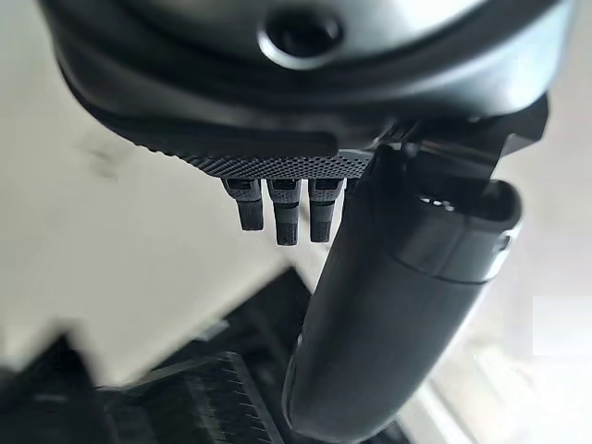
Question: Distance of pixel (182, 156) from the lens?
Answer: roughly 0.068 metres

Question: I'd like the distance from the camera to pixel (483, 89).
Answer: roughly 0.045 metres

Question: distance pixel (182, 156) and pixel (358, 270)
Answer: roughly 0.051 metres

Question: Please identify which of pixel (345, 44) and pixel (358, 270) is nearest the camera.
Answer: pixel (345, 44)

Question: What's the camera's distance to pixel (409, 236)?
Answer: roughly 0.058 metres

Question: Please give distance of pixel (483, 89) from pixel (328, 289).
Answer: roughly 0.055 metres

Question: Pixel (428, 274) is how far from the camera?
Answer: roughly 0.060 metres

